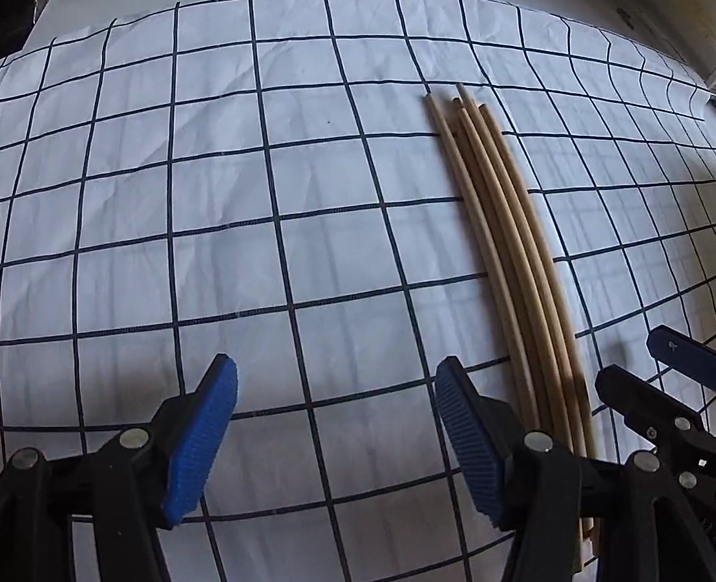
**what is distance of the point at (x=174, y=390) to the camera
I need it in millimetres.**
About 137 millimetres from the camera.

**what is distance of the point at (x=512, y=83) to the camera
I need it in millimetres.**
About 220 millimetres from the camera.

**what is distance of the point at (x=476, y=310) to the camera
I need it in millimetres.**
About 167 millimetres from the camera.

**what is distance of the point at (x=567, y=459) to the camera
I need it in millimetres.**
About 72 millimetres from the camera.

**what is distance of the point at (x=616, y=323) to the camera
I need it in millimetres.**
About 179 millimetres from the camera.

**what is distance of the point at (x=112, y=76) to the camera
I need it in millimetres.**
About 171 millimetres from the camera.

